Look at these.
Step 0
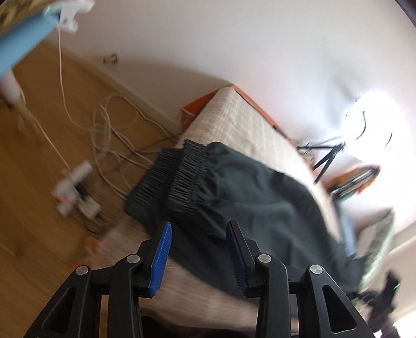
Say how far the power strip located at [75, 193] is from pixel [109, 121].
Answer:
Around 31.7 cm
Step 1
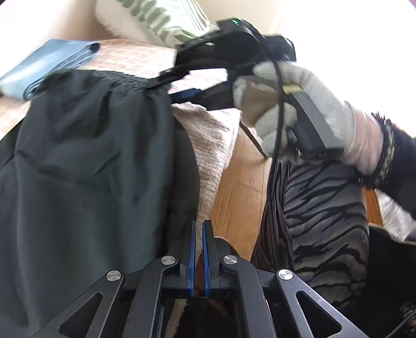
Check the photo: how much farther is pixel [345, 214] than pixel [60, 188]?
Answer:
Around 3.2 cm
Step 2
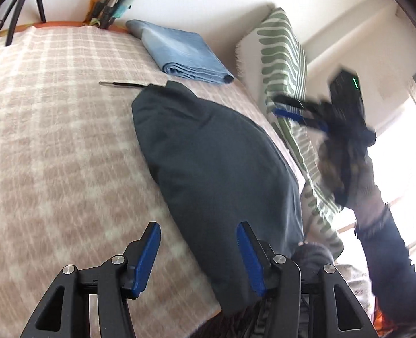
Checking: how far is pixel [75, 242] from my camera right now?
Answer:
Around 10.5 cm
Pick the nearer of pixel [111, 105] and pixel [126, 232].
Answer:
Pixel [126, 232]
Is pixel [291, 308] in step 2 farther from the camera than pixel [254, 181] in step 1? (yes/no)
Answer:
No
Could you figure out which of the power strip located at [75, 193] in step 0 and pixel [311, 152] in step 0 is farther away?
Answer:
Pixel [311, 152] in step 0
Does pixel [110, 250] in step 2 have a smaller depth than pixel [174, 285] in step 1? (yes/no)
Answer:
No
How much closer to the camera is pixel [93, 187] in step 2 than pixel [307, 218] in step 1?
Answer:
4.8 cm
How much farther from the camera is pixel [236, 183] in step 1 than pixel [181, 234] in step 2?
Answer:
48.2 cm
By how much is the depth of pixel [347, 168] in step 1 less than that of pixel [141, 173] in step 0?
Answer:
37.4 cm
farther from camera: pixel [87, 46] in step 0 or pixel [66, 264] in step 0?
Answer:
Pixel [87, 46] in step 0
